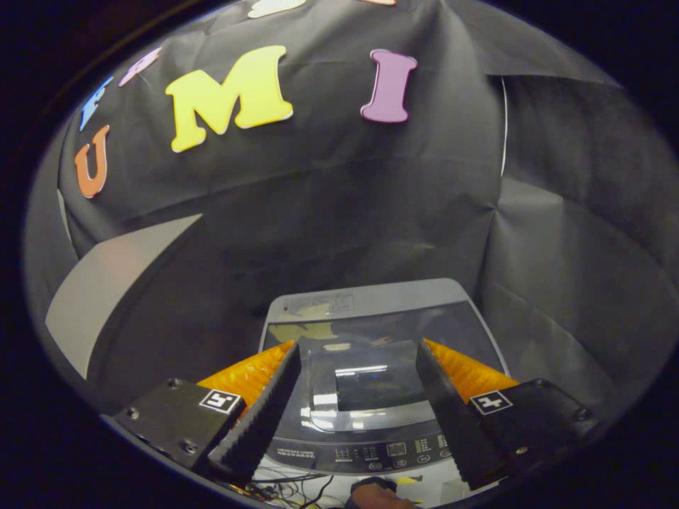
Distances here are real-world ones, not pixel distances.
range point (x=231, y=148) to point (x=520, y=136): 81.6 centimeters
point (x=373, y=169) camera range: 61.9 centimeters
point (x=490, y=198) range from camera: 57.0 centimeters
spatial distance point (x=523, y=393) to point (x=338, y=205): 68.0 centimeters
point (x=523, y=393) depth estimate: 5.2 centimeters
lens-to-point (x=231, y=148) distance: 50.9 centimeters
